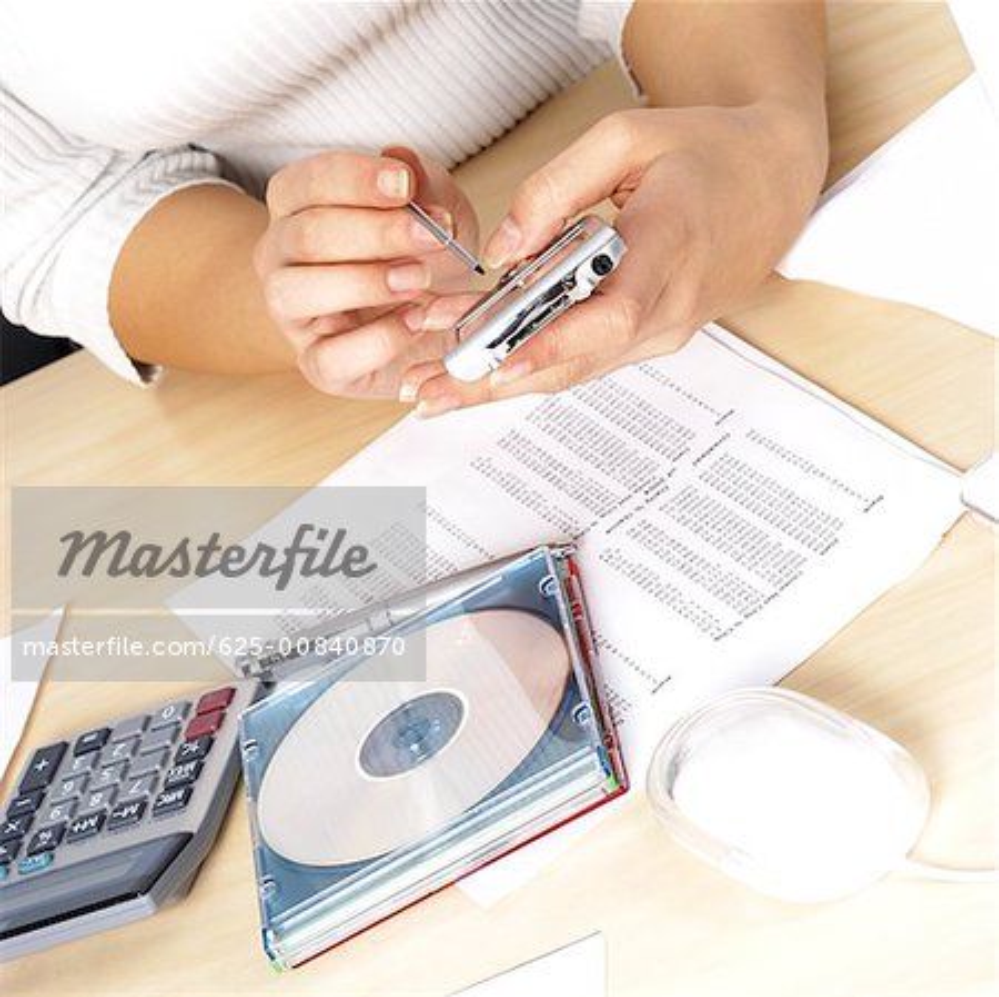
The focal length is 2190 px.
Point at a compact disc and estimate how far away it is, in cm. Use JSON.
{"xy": [414, 740], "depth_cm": 77.5}
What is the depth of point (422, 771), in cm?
76.5
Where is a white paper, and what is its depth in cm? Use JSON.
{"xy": [675, 527], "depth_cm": 81.7}
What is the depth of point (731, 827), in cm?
69.8
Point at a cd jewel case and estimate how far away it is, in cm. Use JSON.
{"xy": [427, 753], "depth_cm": 77.1}
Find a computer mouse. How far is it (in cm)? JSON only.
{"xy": [789, 793], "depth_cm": 69.1}
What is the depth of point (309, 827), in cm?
76.7
